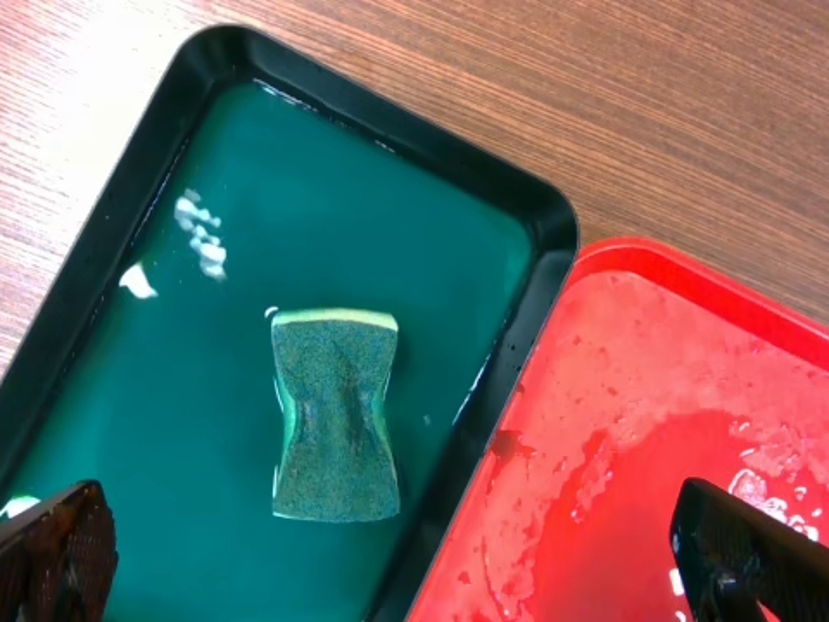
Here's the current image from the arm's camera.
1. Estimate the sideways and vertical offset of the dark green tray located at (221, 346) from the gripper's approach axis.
The gripper should go 8.0 cm to the left and 5.6 cm down.
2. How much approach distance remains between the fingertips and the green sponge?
Estimated 12.4 cm.
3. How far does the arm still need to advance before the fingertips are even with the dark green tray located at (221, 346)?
Roughly 15.5 cm.
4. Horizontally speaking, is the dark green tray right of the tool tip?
no
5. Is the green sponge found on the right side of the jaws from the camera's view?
no
